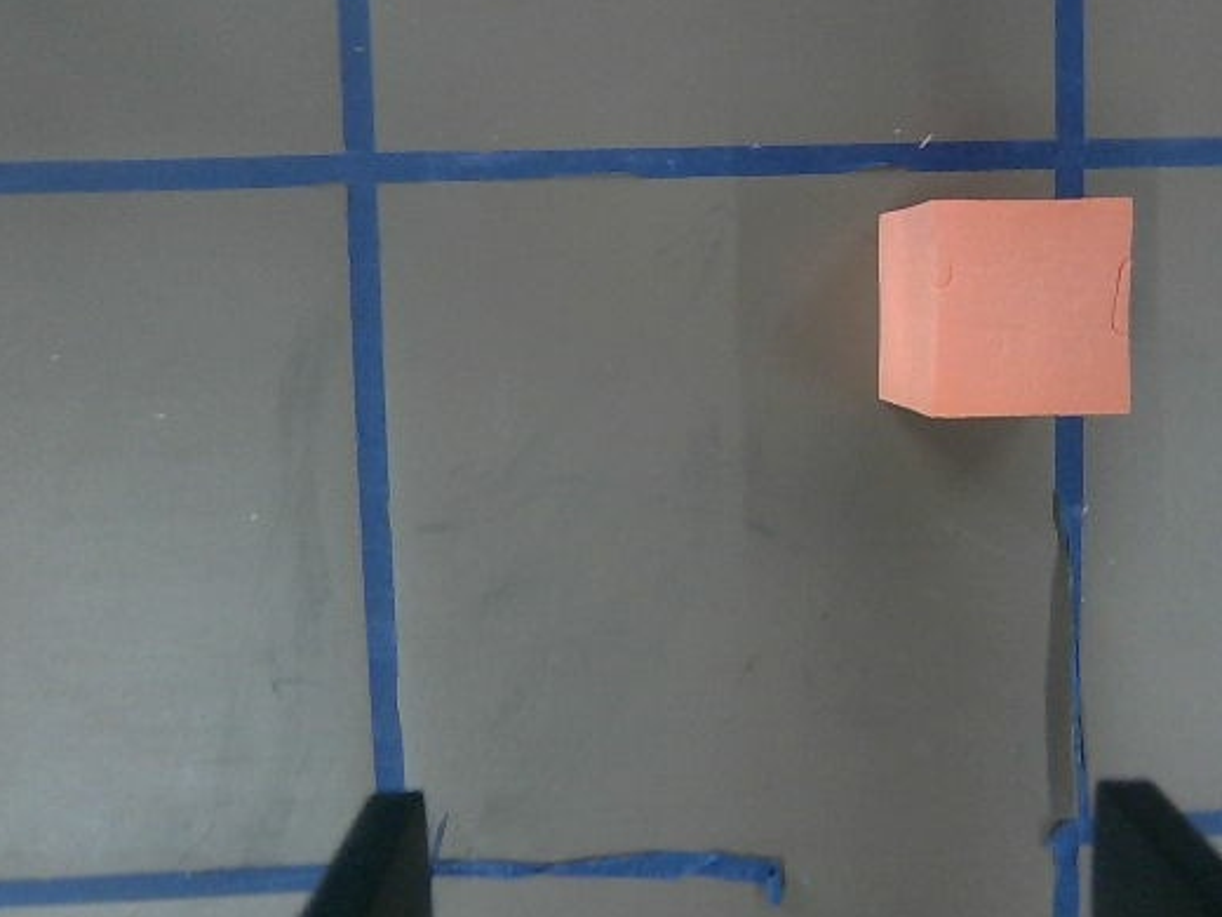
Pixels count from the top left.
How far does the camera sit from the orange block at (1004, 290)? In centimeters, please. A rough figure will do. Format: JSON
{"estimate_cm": 31}
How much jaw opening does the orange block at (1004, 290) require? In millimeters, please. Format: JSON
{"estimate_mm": 75}
